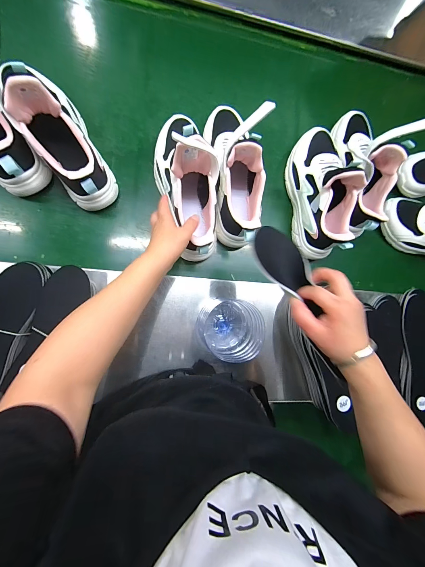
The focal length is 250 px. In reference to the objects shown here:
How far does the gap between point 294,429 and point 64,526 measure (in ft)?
4.296

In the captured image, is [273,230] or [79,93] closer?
[273,230]

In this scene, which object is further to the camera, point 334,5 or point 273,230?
point 334,5

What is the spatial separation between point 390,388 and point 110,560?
308 mm

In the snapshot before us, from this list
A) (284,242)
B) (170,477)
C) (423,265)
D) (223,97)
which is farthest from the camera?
(423,265)

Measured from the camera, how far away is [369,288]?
1.957 feet

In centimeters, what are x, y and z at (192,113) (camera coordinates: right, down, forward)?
(-4.3, -35.7, 52.3)

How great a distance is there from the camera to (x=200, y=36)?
546 mm

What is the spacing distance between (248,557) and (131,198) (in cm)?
51.5

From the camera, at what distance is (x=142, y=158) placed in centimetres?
50.1

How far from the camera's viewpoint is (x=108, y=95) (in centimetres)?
49.3

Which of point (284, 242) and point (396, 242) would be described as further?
point (396, 242)

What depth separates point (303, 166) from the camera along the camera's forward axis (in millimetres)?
517

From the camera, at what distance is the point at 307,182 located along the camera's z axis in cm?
50.6

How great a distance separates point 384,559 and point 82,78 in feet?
2.450

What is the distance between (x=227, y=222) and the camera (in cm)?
47.5

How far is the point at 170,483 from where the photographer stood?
167 millimetres

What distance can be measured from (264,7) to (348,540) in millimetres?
858

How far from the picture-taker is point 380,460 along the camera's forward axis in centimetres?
29.0

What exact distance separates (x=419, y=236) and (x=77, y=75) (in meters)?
0.787

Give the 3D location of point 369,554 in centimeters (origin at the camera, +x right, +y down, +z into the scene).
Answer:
(10.2, 17.6, 16.2)

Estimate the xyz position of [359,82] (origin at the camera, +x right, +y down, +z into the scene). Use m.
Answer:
(0.353, -0.484, 0.599)

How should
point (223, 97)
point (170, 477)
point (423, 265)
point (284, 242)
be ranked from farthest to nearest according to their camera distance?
point (423, 265) → point (223, 97) → point (284, 242) → point (170, 477)
